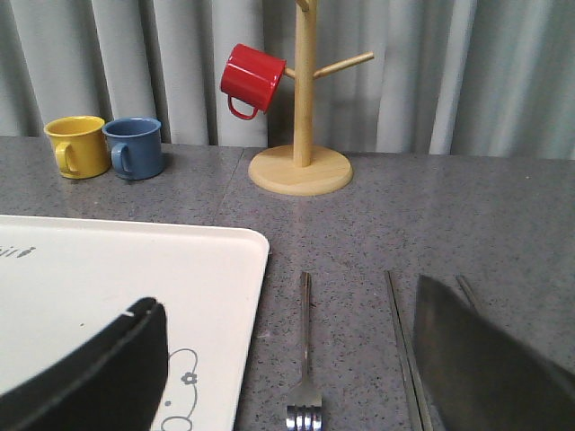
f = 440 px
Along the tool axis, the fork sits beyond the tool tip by 5.9 in.
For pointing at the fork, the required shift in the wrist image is down.
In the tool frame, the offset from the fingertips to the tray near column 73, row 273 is 8.2 in left, 5.6 in down and 11.0 in forward.
